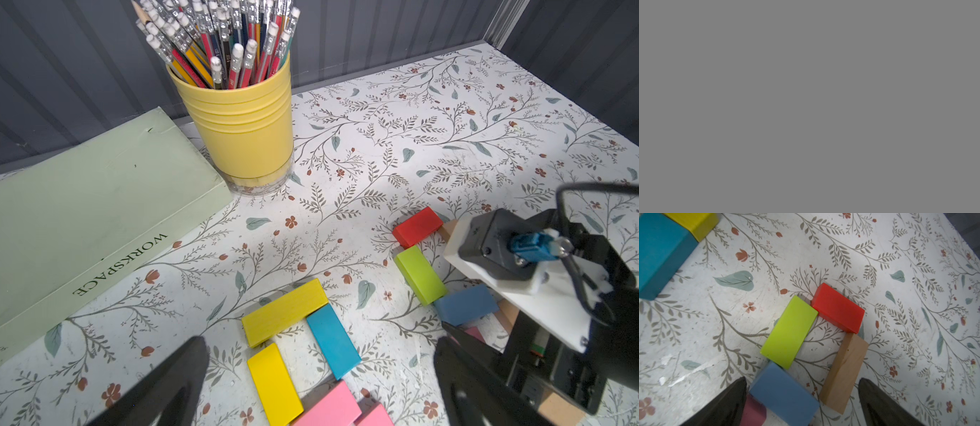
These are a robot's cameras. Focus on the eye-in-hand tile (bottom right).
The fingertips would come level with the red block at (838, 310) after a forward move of 5.7cm.
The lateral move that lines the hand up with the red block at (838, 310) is 3.5cm right.
